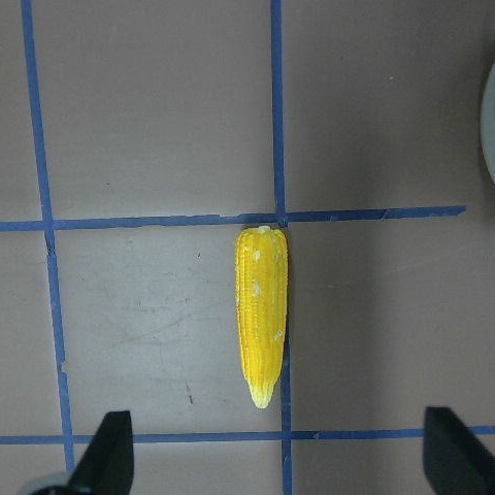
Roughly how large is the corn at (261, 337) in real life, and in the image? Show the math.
Physical size ≈ 17.7 cm
Edges: (261, 227), (261, 407)
Size in the image = 407 − 227 = 180 px
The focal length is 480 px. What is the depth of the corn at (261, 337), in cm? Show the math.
Distance from the camera = focal length × physical size ÷ size in the image = 480 × 17.7 ÷ 180 = 47.2 cm
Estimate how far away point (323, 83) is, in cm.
45.9
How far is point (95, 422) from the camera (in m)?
0.52
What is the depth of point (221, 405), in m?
0.52
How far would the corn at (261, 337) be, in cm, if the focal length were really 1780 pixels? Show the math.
Distance from the camera = focal length × physical size ÷ size in the image = 1780 × 17.7 ÷ 180 = 175.0 cm
